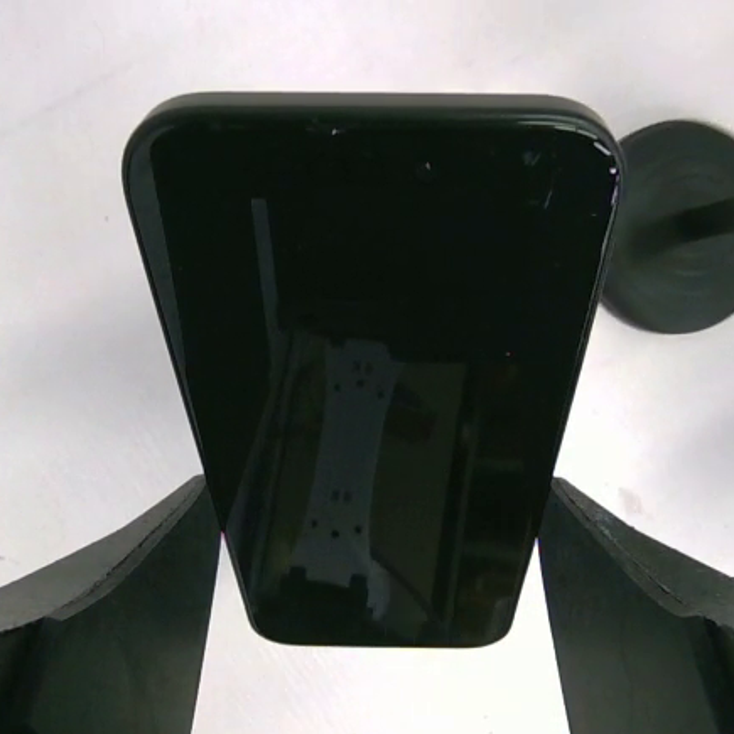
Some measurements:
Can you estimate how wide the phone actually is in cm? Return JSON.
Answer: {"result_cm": 6.9}
